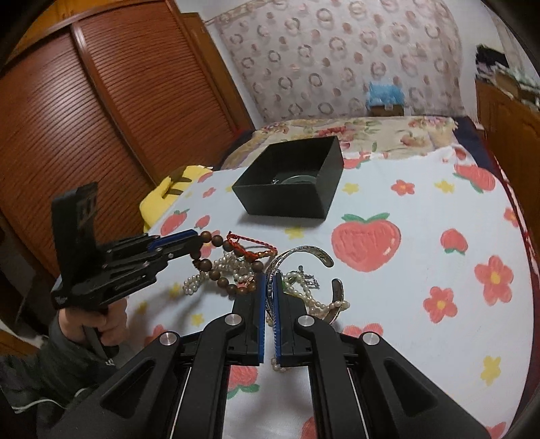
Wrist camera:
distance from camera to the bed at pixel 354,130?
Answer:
About 103.1 centimetres
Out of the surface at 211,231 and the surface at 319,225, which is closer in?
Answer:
The surface at 319,225
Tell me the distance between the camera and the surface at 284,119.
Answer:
About 212.4 centimetres
